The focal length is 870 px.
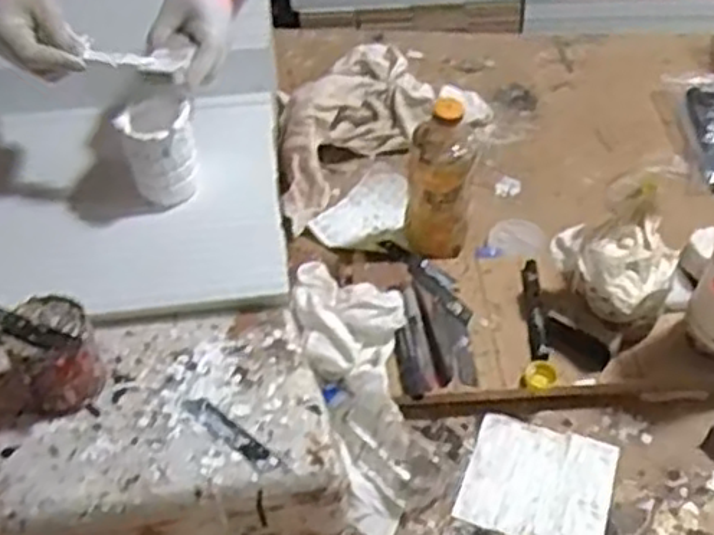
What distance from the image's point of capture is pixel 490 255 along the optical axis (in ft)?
3.045

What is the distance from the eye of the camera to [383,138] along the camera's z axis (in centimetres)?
107.6

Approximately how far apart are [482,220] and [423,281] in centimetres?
16.4

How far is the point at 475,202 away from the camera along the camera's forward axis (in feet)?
3.361

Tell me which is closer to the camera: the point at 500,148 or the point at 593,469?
the point at 593,469

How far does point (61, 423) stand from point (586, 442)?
45.7cm

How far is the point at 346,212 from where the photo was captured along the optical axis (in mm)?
999

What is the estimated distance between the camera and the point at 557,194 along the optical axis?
103.6 centimetres

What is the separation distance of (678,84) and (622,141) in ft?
0.434

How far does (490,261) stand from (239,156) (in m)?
0.286

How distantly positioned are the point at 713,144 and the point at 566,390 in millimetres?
445

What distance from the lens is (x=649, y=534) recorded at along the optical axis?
0.731m

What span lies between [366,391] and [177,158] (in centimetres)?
27.7

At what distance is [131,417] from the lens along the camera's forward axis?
27.37 inches

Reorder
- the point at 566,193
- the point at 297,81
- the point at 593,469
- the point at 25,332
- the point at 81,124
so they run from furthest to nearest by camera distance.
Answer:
the point at 297,81 → the point at 566,193 → the point at 81,124 → the point at 593,469 → the point at 25,332

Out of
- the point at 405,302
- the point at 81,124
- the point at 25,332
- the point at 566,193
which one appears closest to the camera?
the point at 25,332

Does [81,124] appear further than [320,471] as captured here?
Yes

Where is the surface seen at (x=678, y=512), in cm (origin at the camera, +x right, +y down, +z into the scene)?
(27.9, 21.3, 74.4)

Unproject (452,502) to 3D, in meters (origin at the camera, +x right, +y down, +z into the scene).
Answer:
(0.083, 0.203, 0.751)

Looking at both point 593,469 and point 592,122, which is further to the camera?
point 592,122

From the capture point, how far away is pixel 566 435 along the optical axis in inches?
31.51

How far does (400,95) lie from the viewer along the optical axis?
1083 millimetres

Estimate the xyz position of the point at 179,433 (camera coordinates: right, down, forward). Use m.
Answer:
(-0.138, 0.129, 0.686)
